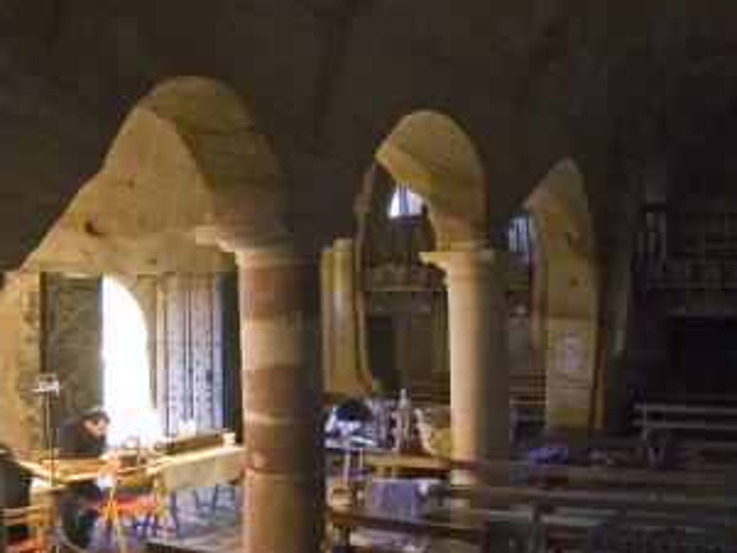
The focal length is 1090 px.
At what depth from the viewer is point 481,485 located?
1080 centimetres

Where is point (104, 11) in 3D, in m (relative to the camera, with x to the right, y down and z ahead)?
(-1.49, -1.50, 6.10)

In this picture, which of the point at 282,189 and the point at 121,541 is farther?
the point at 121,541

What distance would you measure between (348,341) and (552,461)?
21.8 feet

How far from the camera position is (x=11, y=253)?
20.7ft

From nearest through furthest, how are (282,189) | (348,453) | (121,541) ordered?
1. (282,189)
2. (121,541)
3. (348,453)

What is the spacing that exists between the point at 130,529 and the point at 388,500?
3.50 m

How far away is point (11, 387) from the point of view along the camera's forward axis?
12.7 metres

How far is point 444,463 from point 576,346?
19.4 ft

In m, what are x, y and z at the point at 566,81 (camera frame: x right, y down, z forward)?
(1.95, -1.98, 12.14)

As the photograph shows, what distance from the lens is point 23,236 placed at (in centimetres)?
631

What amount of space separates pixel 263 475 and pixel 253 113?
2.85 meters

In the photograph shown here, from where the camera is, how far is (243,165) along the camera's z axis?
8221 millimetres

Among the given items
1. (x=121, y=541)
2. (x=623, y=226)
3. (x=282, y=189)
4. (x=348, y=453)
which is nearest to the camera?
(x=282, y=189)

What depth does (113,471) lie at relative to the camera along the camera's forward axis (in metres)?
10.6

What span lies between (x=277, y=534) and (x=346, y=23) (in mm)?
4002

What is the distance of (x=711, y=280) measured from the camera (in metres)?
16.8

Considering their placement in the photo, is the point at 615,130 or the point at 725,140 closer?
the point at 615,130

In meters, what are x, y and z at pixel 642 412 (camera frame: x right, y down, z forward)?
(3.79, 1.98, 16.64)

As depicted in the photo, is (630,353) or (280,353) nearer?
(280,353)

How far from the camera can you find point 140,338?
14.6 meters

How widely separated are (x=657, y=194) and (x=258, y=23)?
44.3 ft

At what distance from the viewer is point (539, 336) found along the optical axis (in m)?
16.6
